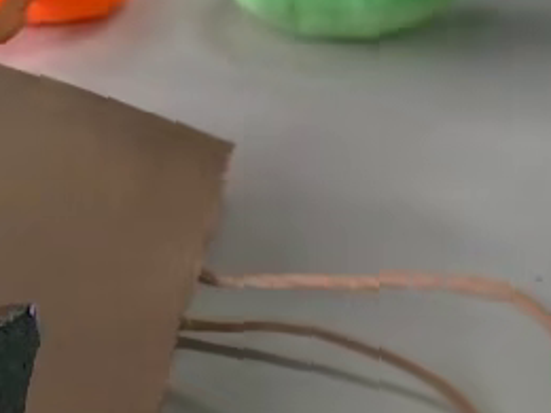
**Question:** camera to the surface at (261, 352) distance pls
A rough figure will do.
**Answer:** 24 cm

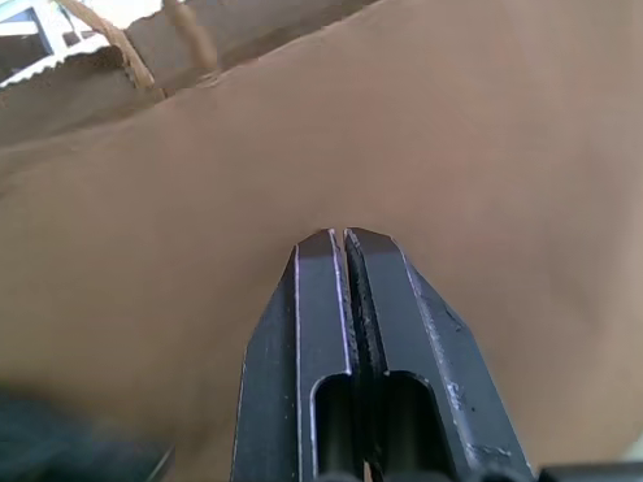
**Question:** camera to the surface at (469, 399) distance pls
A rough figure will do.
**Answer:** 6 cm

